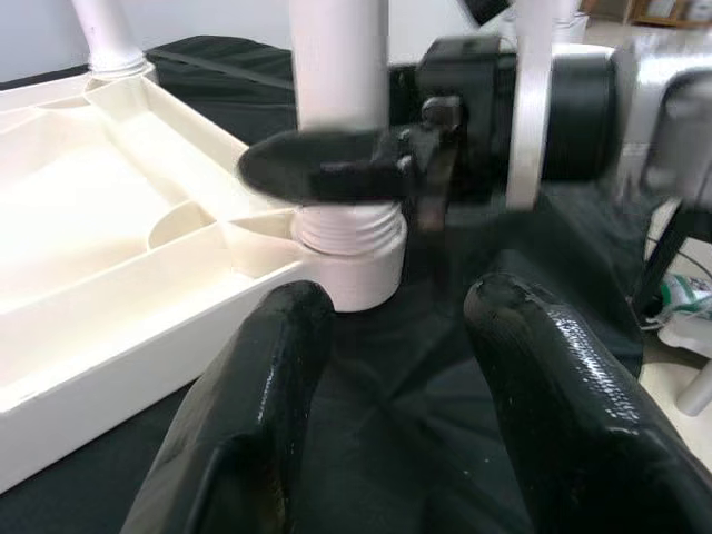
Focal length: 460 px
[request] Is distance camera to the surface at (463, 491) smaller than 0.3 m?
[A] Yes
[B] No
[reply] [A] Yes
[request] the surface at (11, 349) or the surface at (635, 277) nearer to camera
[A] the surface at (635, 277)
[B] the surface at (11, 349)
[reply] [B] the surface at (11, 349)
[request] From the camera's viewpoint, is the surface at (78, 195) closer in than the surface at (488, 300)?
[A] No
[B] Yes
[reply] [A] No
[request] Camera distance of the surface at (631, 193)?
[A] 0.158 m
[B] 0.109 m
[reply] [A] 0.158 m
[request] What is the depth value of the surface at (313, 40)?
[A] 0.154 m
[B] 0.095 m
[C] 0.250 m
[reply] [A] 0.154 m
[request] Checking: how far is the surface at (313, 40) from the surface at (488, 300)?
[A] 0.115 m
[B] 0.060 m
[reply] [A] 0.115 m
